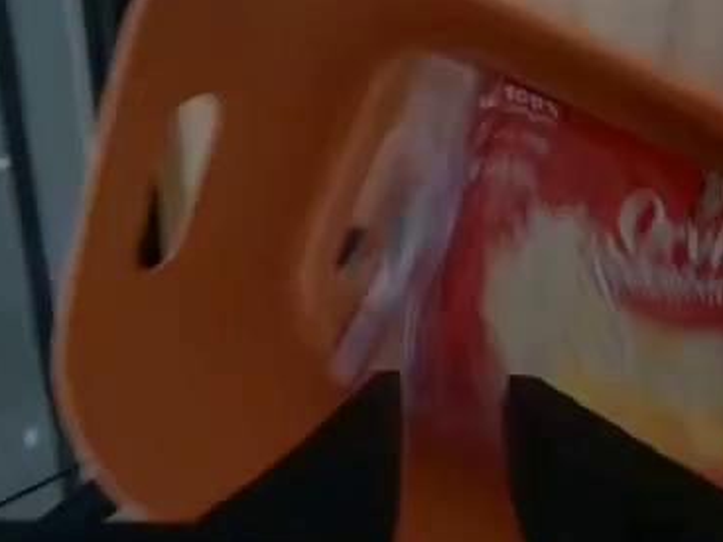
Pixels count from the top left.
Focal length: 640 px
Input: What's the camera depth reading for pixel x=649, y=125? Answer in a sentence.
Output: Seen from the camera, pixel x=649, y=125 lies at a depth of 20.5 centimeters.
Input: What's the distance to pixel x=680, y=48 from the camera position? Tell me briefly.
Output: The picture puts pixel x=680, y=48 at a depth of 20.7 centimeters.
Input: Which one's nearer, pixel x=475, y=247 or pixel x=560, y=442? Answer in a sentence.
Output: Pixel x=475, y=247 and pixel x=560, y=442 differ in depth, and the closer of them is pixel x=560, y=442.
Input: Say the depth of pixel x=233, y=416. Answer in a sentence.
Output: From the look of it, pixel x=233, y=416 is 23.1 centimeters from the camera.
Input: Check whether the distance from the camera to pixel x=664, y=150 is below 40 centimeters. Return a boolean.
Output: true
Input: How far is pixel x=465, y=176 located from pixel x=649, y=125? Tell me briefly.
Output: distance from pixel x=465, y=176 to pixel x=649, y=125 is roughly 6.5 centimeters
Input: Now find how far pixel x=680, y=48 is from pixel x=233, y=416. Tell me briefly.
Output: Between pixel x=233, y=416 and pixel x=680, y=48, the distance is 19.9 centimeters.
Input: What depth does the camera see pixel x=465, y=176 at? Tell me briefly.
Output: The camera is separated from pixel x=465, y=176 by 23.6 centimeters.
